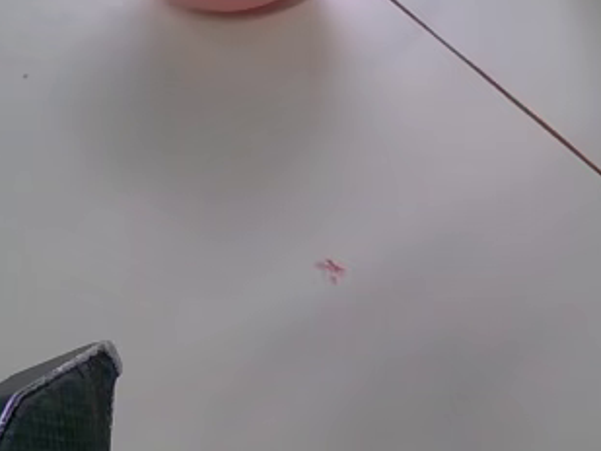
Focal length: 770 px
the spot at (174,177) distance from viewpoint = 35 centimetres
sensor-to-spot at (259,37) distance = 40 centimetres
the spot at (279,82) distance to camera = 38 centimetres
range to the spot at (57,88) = 39 centimetres
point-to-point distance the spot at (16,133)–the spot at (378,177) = 17 centimetres
